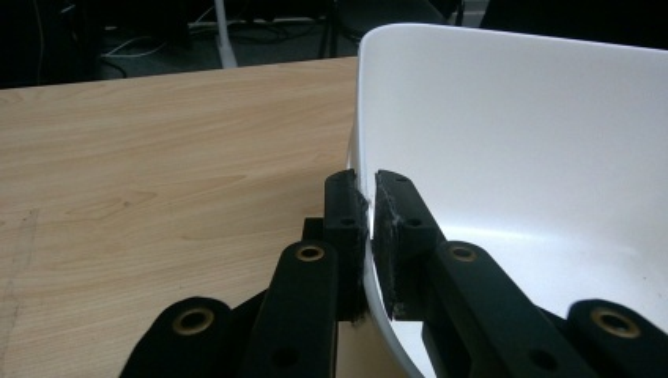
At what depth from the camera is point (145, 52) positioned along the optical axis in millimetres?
1668

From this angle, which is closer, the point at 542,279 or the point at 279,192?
the point at 542,279

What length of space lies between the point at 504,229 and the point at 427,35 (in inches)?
6.15

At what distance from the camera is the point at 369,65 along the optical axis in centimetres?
19.4

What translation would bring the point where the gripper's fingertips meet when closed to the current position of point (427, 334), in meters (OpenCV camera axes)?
(0.012, 0.025, -0.036)

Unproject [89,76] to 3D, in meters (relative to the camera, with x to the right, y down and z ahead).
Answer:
(-1.023, -0.473, 1.416)

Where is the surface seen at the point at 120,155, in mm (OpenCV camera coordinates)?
(-190, -31, 303)

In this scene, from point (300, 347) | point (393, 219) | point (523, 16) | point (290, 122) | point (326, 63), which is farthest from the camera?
point (523, 16)

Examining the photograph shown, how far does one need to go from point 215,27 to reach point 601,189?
1995mm

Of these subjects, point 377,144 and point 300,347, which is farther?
point 377,144

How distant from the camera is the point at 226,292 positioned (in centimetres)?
22.2

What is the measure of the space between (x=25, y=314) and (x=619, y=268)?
396 mm

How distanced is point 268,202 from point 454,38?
17.7 centimetres

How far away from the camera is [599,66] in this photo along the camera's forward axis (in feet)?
0.690

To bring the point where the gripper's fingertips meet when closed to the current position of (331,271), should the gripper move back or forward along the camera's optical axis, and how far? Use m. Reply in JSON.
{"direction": "back", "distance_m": 0.045}

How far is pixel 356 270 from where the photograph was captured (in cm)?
8.1

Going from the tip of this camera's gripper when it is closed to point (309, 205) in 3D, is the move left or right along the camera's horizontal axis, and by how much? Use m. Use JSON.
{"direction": "left", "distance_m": 0.030}

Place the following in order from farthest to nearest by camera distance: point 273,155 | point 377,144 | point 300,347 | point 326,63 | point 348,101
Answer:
point 326,63 → point 348,101 → point 273,155 → point 377,144 → point 300,347

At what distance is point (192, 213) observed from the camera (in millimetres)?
265

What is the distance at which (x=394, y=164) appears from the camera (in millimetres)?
232

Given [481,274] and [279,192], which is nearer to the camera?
[481,274]

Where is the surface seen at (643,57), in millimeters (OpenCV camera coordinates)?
(189, -81, 207)

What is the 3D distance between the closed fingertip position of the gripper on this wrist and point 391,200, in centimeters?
2.6

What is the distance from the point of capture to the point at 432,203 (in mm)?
253

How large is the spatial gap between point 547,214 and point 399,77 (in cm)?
16.0

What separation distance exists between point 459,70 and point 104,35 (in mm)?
2114

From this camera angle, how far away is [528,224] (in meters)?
0.262
